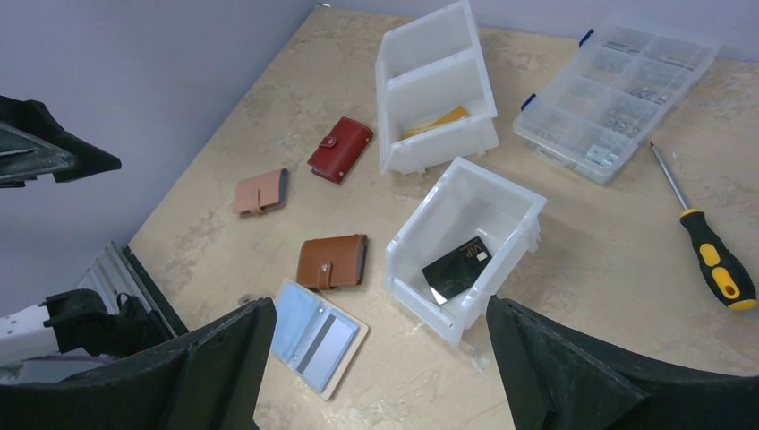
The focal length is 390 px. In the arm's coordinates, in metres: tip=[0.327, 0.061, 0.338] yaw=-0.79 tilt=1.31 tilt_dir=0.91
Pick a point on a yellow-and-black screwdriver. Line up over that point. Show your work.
Yellow-and-black screwdriver: at (716, 260)
Going straight down, the gripper lands at: (514, 370)
Error right in the image ~ 0.199 m
Error up in the image ~ 0.084 m
Image right, in the arm's axes = (cos(yaw), sin(yaw)) = (cos(-0.79), sin(-0.79)) = (0.704, -0.710)
Image up, in the arm's axes = (-sin(yaw), cos(yaw)) = (0.710, 0.704)
Move = error right * image right + error up * image up = 0.199 * (0.704, -0.710) + 0.084 * (0.710, 0.704) = (0.200, -0.082) m
Target = tip + move = (0.327, 0.061) + (0.200, -0.082) = (0.527, -0.021) m
Distance to move = sqrt(0.200**2 + (-0.082)**2) = 0.216 m
Lined up already (within 0.02 m)? 0.216 >= 0.02, so no
